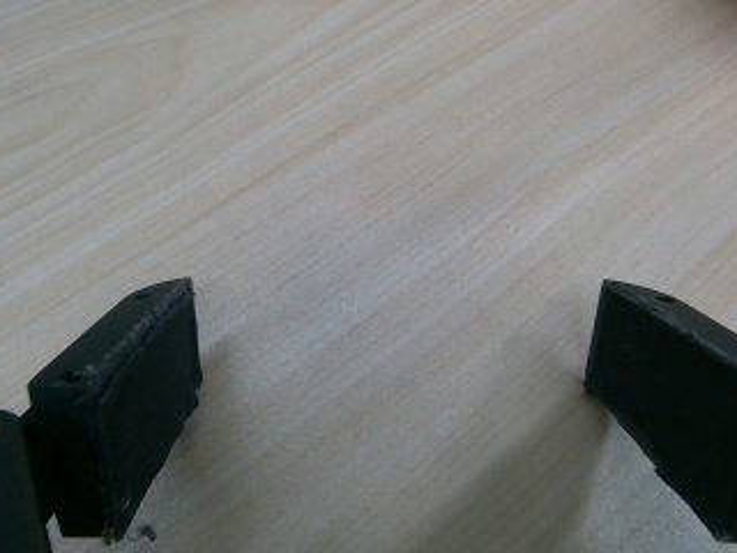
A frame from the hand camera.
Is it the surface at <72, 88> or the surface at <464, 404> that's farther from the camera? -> surface at <72, 88>
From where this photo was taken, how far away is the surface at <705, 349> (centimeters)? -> 6.9
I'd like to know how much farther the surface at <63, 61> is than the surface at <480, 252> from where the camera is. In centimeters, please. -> 2.8
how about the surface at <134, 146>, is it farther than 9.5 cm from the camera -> Yes.
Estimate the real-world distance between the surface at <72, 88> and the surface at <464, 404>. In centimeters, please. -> 14.3
